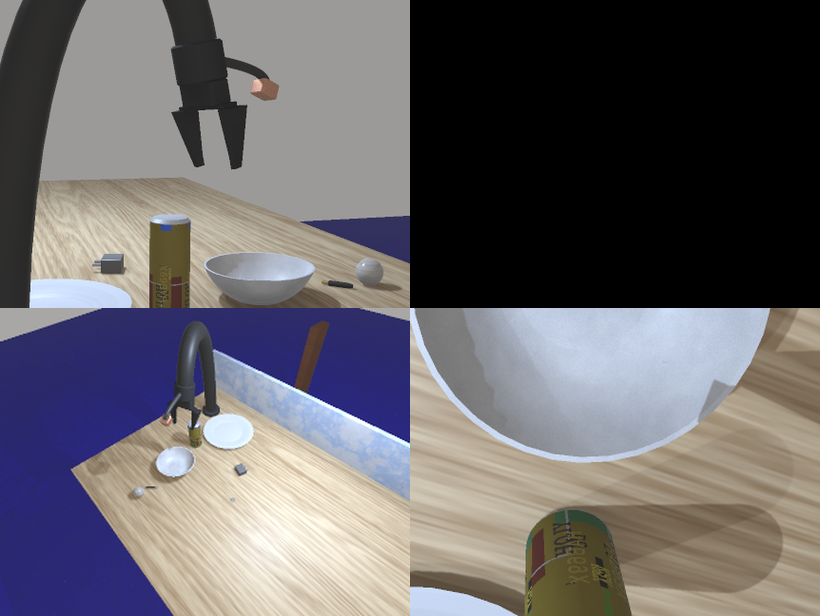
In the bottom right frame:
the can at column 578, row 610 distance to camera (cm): 24
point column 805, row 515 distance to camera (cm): 36
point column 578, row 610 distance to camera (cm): 24
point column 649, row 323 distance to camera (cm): 29
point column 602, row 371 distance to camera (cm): 29
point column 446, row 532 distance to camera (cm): 33
